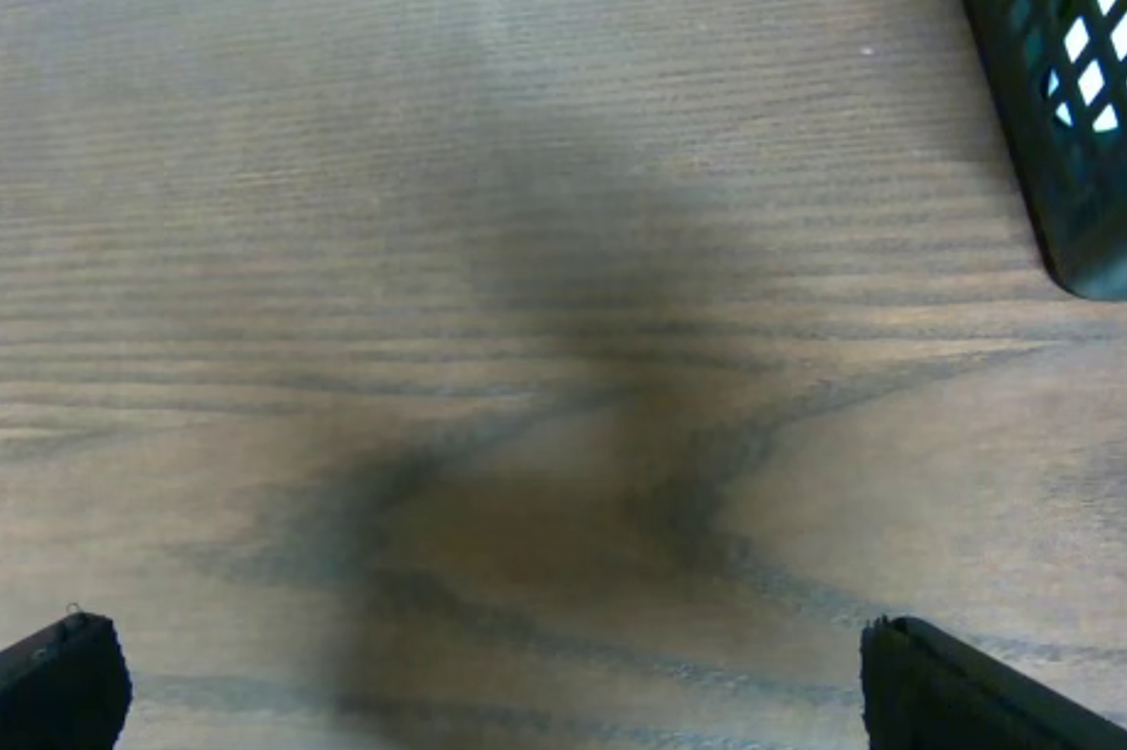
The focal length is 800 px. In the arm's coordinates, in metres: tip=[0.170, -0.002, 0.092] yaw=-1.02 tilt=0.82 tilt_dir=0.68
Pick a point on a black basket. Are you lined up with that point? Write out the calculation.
Black basket: at (1118, 18)
Where the gripper would land if it went straight down: (536, 667)
Gap right in the picture: about 0.133 m
Gap up in the picture: about 0.135 m
Picture right, in the arm's axes = (cos(yaw), sin(yaw)) = (cos(-1.02), sin(-1.02)) = (0.523, -0.852)
Picture up, in the arm's axes = (-sin(yaw), cos(yaw)) = (0.852, 0.523)
Move = gap right * picture right + gap up * picture up = 0.133 * (0.523, -0.852) + 0.135 * (0.852, 0.523) = (0.185, -0.043) m
Target = tip + move = (0.170, -0.002) + (0.185, -0.043) = (0.355, -0.045) m
Distance to move = sqrt(0.185^2 + (-0.043)^2) = 0.190 m
Lined up (within 0.02 m)? 0.190 >= 0.02, so no
